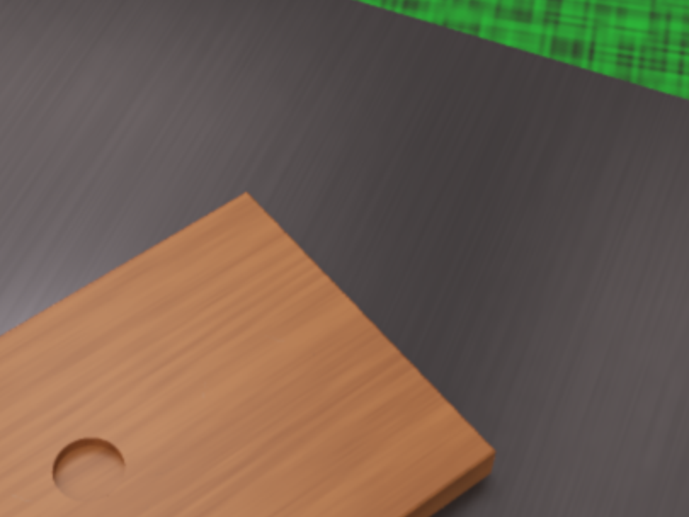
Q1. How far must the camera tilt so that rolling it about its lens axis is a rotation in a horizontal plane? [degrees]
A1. 37°

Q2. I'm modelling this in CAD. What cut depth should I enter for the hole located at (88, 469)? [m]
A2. 0.003 m

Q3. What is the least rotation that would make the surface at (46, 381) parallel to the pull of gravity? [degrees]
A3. 90°

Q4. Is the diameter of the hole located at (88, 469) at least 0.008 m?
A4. yes

